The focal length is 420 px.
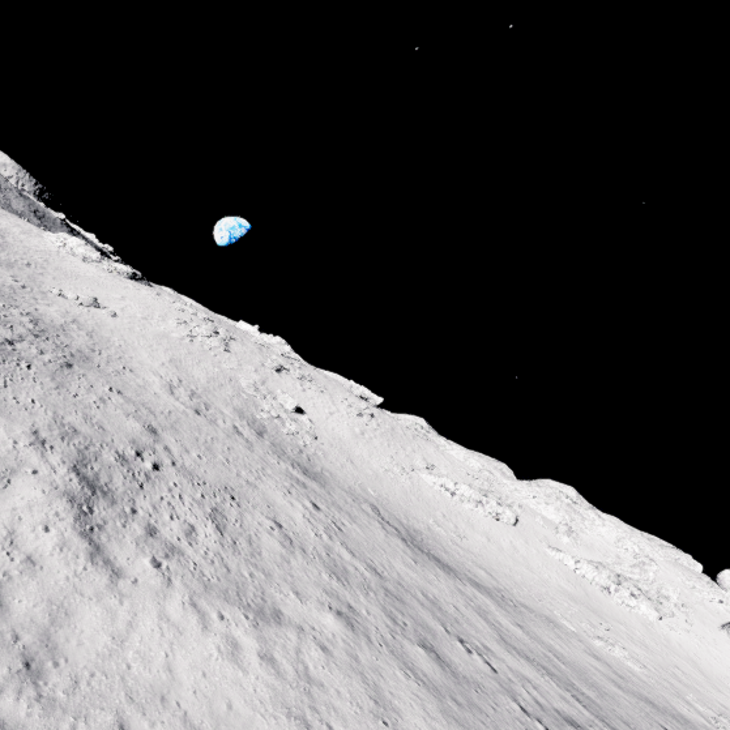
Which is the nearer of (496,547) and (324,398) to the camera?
(496,547)

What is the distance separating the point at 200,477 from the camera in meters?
20.1

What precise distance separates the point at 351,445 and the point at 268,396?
35.1ft

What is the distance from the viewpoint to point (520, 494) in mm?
58817

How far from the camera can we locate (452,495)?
4778cm

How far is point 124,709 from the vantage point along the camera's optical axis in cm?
827

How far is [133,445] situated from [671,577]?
61671mm

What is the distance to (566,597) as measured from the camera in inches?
1487

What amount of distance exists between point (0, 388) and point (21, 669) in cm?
1306

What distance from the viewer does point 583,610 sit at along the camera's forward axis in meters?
36.6

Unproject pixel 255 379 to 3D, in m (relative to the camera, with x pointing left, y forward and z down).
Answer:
(12.04, 46.22, 1.76)

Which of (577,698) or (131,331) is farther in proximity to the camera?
(131,331)

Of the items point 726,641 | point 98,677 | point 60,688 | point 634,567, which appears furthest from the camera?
point 634,567

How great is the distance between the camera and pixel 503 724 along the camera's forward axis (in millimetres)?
13729

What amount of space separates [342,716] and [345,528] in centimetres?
1385

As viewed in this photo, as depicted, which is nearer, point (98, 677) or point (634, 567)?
point (98, 677)

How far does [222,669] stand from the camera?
1043 cm

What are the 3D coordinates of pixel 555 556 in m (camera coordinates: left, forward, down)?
(-20.92, 44.82, 21.18)

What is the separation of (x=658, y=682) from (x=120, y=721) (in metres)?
38.5

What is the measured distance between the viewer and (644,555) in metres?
52.8

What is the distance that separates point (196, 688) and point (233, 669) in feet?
3.86

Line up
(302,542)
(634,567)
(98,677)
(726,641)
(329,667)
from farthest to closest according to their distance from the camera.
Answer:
(634,567)
(726,641)
(302,542)
(329,667)
(98,677)

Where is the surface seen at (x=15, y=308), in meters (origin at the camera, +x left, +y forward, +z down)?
(23.22, 28.24, -3.62)
